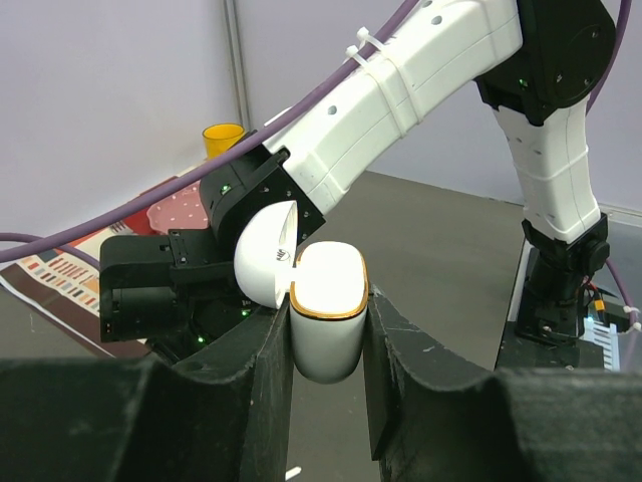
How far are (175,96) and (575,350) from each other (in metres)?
0.857

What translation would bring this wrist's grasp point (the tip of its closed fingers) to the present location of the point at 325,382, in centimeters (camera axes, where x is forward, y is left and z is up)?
(-3.4, 0.1, -2.2)

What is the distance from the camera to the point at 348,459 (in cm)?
38.4

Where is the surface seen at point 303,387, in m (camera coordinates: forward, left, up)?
(0.449, 0.026, -0.167)

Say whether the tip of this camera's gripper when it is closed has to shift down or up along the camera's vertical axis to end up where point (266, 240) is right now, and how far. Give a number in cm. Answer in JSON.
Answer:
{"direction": "up", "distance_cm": 1.9}

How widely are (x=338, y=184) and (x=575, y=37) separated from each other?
0.189 metres

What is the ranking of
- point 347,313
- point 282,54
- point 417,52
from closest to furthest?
point 347,313
point 417,52
point 282,54

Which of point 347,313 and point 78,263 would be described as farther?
point 78,263

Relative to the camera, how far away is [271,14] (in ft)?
2.821

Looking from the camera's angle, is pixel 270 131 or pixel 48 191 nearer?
pixel 270 131

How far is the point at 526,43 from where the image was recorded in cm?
26.1

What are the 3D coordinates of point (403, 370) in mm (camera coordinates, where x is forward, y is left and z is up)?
(72, -14, -24)

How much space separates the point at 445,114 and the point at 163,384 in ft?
2.740

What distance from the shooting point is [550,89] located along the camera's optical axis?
0.915 feet

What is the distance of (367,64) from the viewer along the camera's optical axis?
0.816 feet

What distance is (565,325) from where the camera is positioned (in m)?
0.498

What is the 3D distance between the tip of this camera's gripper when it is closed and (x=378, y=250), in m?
0.506

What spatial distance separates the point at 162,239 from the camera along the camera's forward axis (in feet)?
0.894

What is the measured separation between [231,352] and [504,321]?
517mm

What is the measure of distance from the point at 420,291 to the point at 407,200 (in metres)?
0.257

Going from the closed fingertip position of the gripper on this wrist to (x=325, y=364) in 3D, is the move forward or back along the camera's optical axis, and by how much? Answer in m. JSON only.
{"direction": "back", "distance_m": 0.039}

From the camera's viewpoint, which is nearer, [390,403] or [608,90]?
[390,403]

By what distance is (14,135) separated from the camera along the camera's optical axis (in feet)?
1.967

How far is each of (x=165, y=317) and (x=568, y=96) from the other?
0.328m

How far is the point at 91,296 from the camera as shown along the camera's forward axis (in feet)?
1.851

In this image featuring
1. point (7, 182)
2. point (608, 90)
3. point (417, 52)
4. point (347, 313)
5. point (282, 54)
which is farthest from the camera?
point (282, 54)

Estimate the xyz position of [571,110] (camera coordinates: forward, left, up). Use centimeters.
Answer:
(31.7, -20.0, 10.7)
